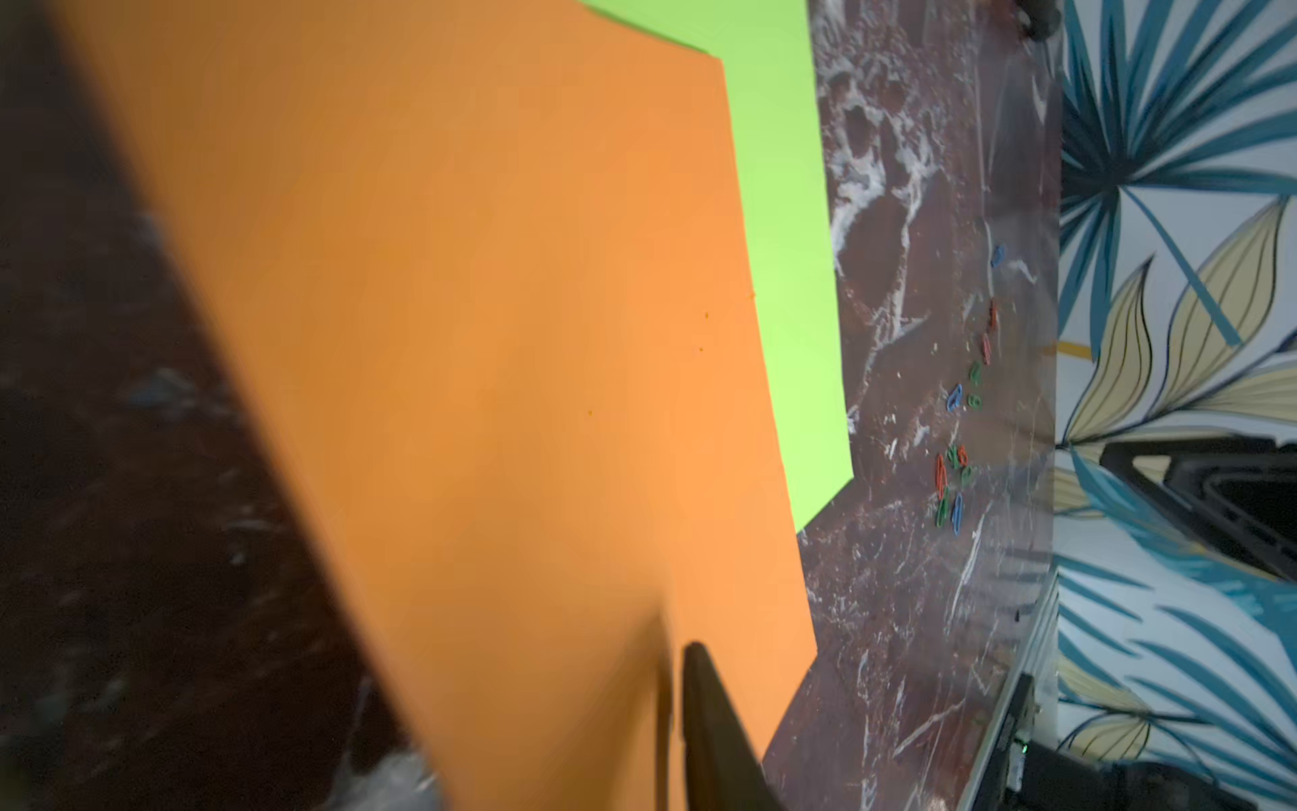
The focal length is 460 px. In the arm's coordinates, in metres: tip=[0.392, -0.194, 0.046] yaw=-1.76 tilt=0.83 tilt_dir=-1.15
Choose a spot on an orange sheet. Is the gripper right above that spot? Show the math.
Orange sheet: pixel (443, 187)
Spot straight below the gripper: (578, 615)
Gap right in the image ≈ -0.035 m
Gap up in the image ≈ 0.087 m
Image right, in the arm's axes = (cos(yaw), sin(yaw)) = (cos(-1.76), sin(-1.76)) = (-0.188, -0.982)
Image up, in the arm's axes = (-sin(yaw), cos(yaw)) = (0.982, -0.188)
Move = gap right × image right + gap up × image up = -0.035 × (-0.188, -0.982) + 0.087 × (0.982, -0.188) = (0.092, 0.018) m
Goal = tip + move = (0.392, -0.194) + (0.092, 0.018) = (0.484, -0.176) m
Distance to move = √(0.092² + 0.018²) = 0.094 m
Lined up (within 0.02 m)? 0.094 ≥ 0.02, so no
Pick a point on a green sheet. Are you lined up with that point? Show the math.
Green sheet: pixel (754, 32)
Spot straight below the gripper: (578, 615)
Gap right in the image ≈ 0.063 m
Gap up in the image ≈ 0.161 m
Image right, in the arm's axes = (cos(yaw), sin(yaw)) = (cos(-1.76), sin(-1.76)) = (-0.188, -0.982)
Image up, in the arm's axes = (-sin(yaw), cos(yaw)) = (0.982, -0.188)
Move = gap right × image right + gap up × image up = 0.063 × (-0.188, -0.982) + 0.161 × (0.982, -0.188) = (0.146, -0.092) m
Goal = tip + move = (0.392, -0.194) + (0.146, -0.092) = (0.538, -0.286) m
Distance to move = √(0.146² + (-0.092)²) = 0.173 m
Lined up (within 0.02 m)? 0.173 ≥ 0.02, so no
